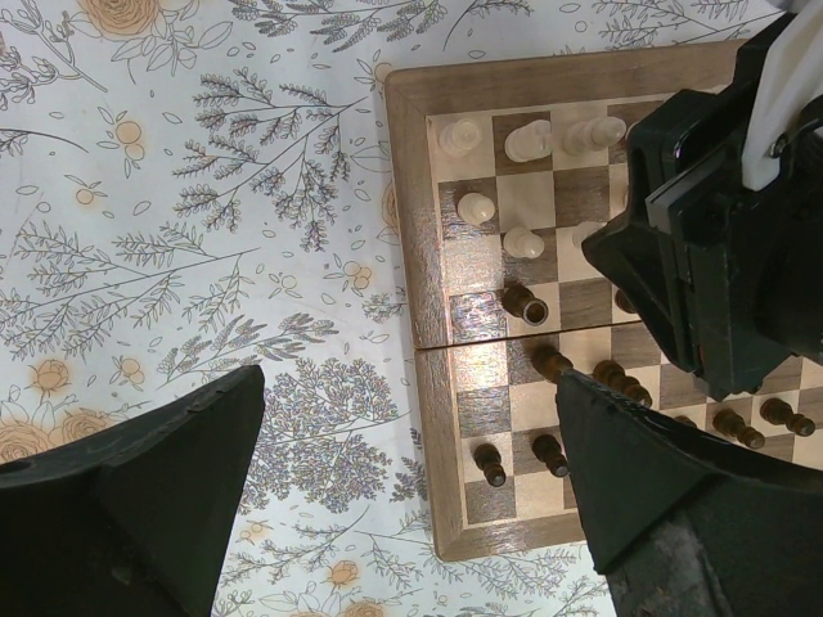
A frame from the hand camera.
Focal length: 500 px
### Of the gripper's left or right sides in the wrist camera view, which one lacks the pale chessmen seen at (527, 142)?
left

### Sweeping left in the camera image, does the gripper travel away from or toward the pale pawn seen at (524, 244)?
away from

### Which direction in the picture, left or right, would the pale pawn travel if it were pushed directly away from the gripper?
right

